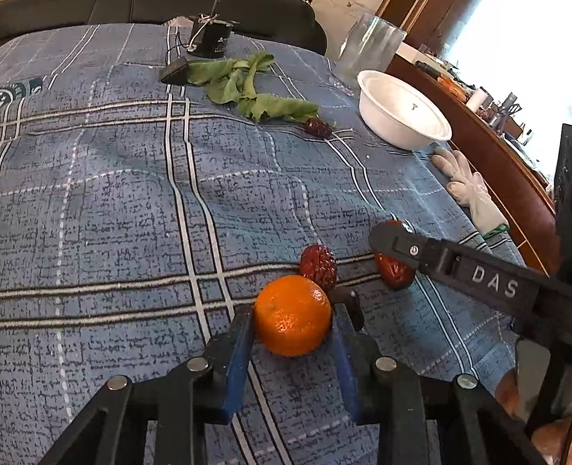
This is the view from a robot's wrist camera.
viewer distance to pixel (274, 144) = 21.8 cm
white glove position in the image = (474, 194)
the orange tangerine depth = 10.9 cm
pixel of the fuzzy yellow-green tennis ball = no fuzzy yellow-green tennis ball in this image
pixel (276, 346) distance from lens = 11.0 cm
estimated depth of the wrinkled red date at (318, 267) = 14.4 cm
